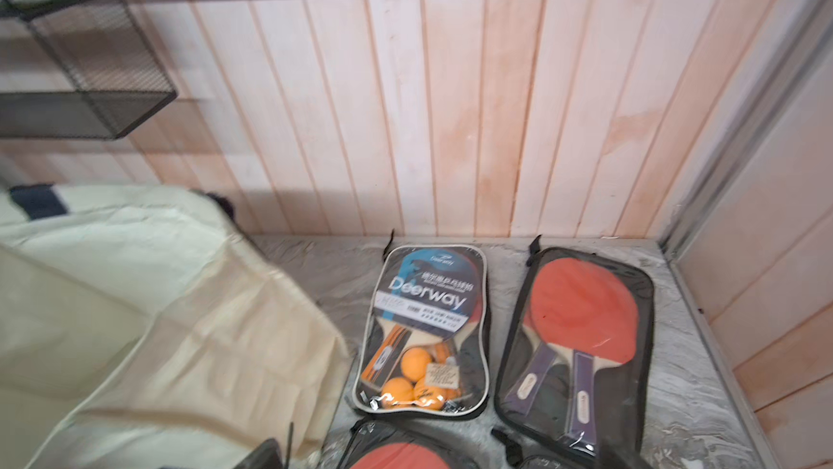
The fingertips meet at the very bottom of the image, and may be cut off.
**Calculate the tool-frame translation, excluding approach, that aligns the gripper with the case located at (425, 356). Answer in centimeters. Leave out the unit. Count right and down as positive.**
[-3.2, 18.8]

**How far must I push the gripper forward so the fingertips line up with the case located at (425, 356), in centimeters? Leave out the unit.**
26.9

